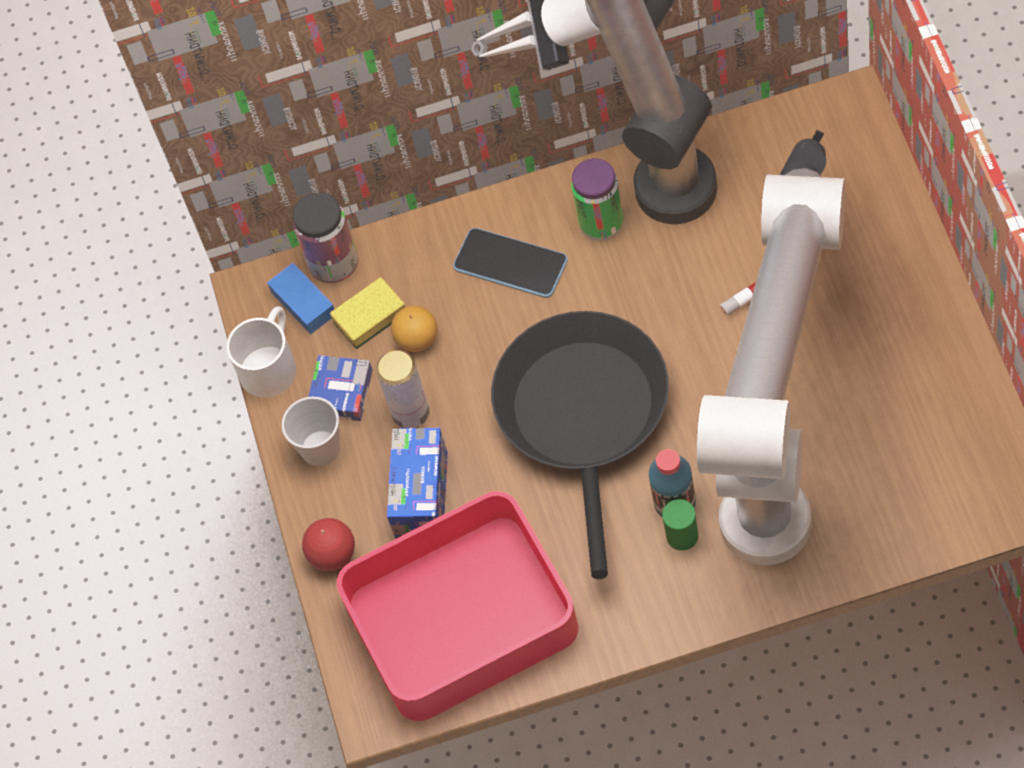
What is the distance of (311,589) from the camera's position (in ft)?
12.133

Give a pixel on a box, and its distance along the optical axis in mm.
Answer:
(342, 384), 3807 mm

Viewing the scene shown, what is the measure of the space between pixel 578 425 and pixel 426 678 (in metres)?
0.409

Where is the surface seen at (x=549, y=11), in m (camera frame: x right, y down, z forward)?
(0.050, -0.500, 3.746)

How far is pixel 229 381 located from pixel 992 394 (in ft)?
4.829

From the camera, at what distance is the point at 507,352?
378.2cm

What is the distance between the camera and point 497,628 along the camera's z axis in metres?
3.635

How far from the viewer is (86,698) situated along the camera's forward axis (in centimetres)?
443.0

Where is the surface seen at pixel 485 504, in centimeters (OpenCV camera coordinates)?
(-3.5, 15.8, 366.3)

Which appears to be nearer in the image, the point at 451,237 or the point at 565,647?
the point at 565,647

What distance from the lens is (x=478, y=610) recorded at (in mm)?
3650

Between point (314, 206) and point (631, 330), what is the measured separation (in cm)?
46.7

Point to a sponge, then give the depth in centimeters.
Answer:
(367, 313), 385.5 centimeters

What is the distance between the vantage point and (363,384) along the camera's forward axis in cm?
380.4

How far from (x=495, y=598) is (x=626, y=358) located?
390mm

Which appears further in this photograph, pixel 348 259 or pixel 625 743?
pixel 625 743

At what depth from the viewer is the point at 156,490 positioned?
4.593 m

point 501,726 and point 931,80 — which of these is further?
point 501,726

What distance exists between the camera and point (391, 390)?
369.6 cm
